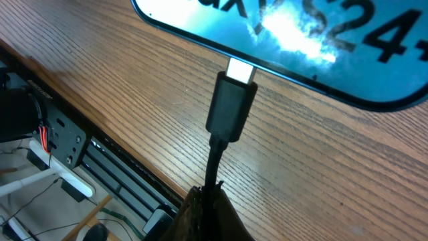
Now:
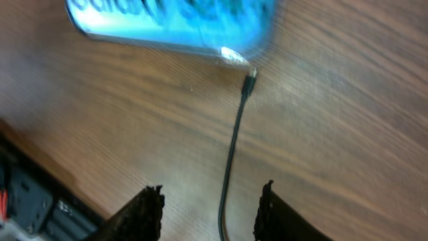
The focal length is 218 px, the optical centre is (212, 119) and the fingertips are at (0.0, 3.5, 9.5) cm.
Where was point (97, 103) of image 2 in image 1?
[124, 39]
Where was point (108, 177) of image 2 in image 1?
[136, 117]
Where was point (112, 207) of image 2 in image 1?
[141, 145]
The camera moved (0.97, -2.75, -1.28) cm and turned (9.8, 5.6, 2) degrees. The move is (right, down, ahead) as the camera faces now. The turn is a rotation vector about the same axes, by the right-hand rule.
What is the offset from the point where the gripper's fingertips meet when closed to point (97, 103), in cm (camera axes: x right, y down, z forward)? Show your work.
In image 1: (124, 39)
Lens distortion: small
Corrected for the turn = (124, 39) rotated by (-9.8, -5.6, -2) degrees = (101, 80)
Shift in y = 80 - 103 = -23 px
Pixels from centre = 80 - 119 = -39 px
Depth = (focal length · move down - pixels from centre · move ahead) / shift = (218 · (-2.75) - (-39) · (-1.28)) / (-23) = (-599.5 - 49.92) / (-23) = -649.42 / (-23) = 28.2 cm
Right of the camera = (x - centre x) · depth / focal length = (97 - 212) · 28.2 / 218 = -14.9 cm
Down from the camera = (y - centre y) · depth / focal length = (103 - 119) · 28.2 / 218 = -2.1 cm
From the fingertips = (right, down, depth) - fingertips = (-14.9, -2.1, 28.2) - (0.0, 3.5, 9.5) = (-14.9, -5.6, 18.7) cm
Would the fingertips close on that exact spot? no
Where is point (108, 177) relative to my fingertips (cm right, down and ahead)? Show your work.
In image 1: (136, 117)
Lens distortion: small, but the point shifts too little to triangulate reliably
Estimated depth ≈ 28.0 cm
Right of the camera ≈ -13.4 cm
Down from the camera ≈ 7.6 cm
From the fingertips = (right, down, depth) - fingertips = (-13.4, 7.6, 28.0) - (0.0, 3.5, 9.5) = (-13.4, 4.1, 18.5) cm
Would the fingertips close on that exact spot? no
